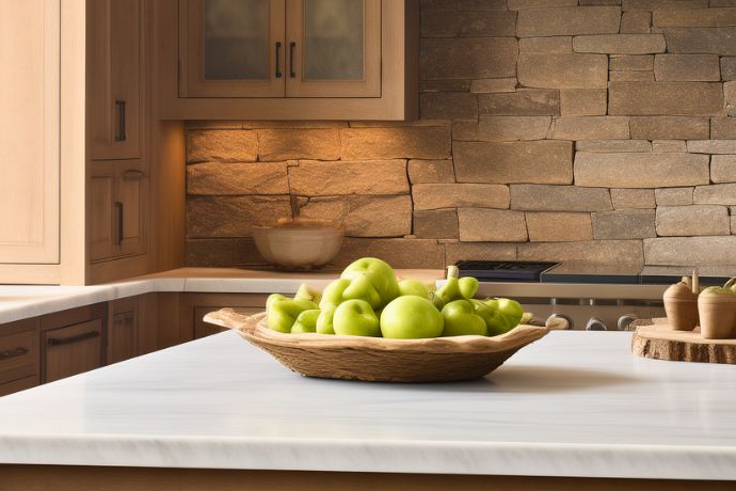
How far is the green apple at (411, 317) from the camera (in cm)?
277.3
